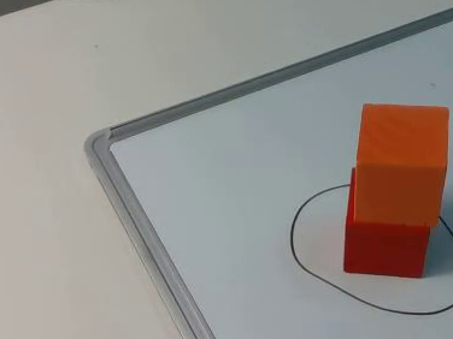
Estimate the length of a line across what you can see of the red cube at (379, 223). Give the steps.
Real size ~ 4.9 cm
Opposite edges: (346, 220), (428, 228)
Size in pixels = sqrt((428 - 346)**2 + (228 - 220)**2) = 82 px
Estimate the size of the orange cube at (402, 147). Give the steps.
Real size ~ 6.9 cm
Opposite edges: (397, 224), (405, 105)
Size in pixels = sqrt((405 - 397)**2 + (224 - 105)**2) = 119 px
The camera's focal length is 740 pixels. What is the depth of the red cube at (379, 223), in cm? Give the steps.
Distance from the camera = focal length * real size / size in pixels = 740 * 4.9 / 82 = 44.2 cm
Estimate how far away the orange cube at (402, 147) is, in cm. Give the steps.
Distance from the camera = focal length * real size / size in pixels = 740 * 6.9 / 119 = 42.9 cm
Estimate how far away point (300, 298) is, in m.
0.468
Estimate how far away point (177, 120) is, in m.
0.588
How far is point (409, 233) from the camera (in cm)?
44.2
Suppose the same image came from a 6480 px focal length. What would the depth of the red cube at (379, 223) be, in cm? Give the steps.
Distance from the camera = focal length * real size / size in pixels = 6480 * 4.9 / 82 = 387.2 cm
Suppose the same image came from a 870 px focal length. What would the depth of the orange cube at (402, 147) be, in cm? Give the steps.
Distance from the camera = focal length * real size / size in pixels = 870 * 6.9 / 119 = 50.4 cm
